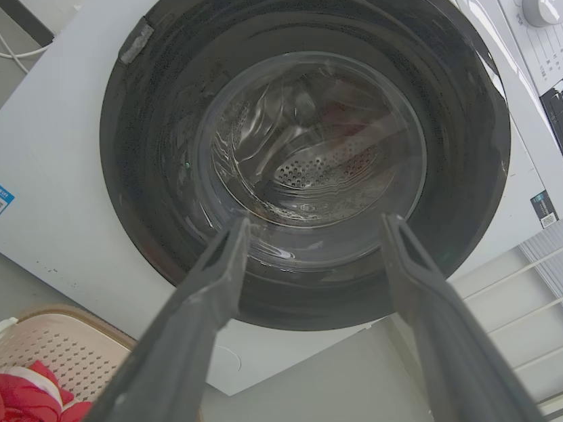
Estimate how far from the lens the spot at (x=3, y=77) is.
78.6 cm.
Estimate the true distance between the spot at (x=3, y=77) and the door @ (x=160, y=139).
64.0 cm.
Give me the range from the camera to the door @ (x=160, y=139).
41.6 cm.
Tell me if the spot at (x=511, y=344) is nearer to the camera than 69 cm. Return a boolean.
False
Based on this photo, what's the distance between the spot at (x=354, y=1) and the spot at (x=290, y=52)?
8.8 cm.
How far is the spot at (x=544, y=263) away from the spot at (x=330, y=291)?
170.2 cm.
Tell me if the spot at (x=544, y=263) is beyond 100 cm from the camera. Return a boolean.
True
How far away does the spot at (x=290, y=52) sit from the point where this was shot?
37.4 cm.
